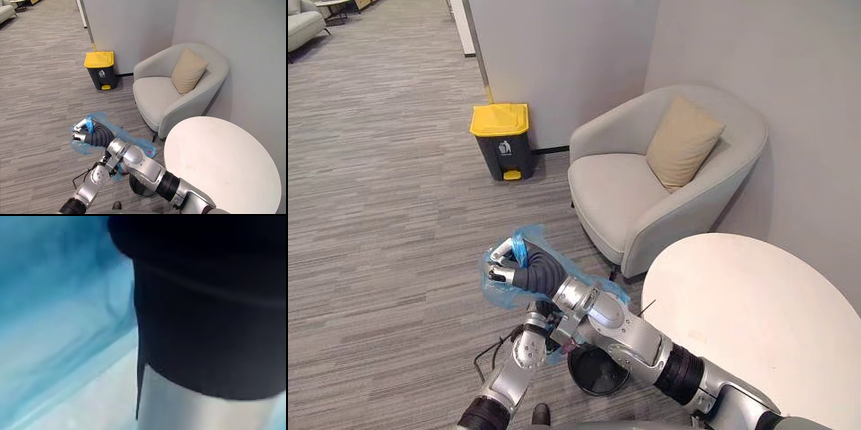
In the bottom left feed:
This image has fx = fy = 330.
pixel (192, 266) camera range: 6.4 centimeters
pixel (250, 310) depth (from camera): 6.6 centimeters
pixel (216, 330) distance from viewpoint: 6.9 centimeters
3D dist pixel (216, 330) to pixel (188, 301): 0.8 centimeters
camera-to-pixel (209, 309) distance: 6.8 centimeters
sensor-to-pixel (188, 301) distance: 6.9 centimeters
